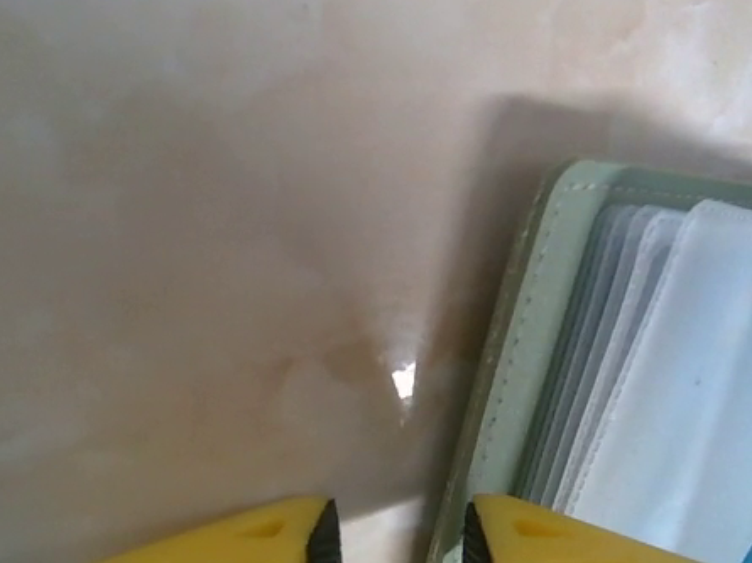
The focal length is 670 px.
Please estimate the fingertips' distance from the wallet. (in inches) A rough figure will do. Something like 2 in.
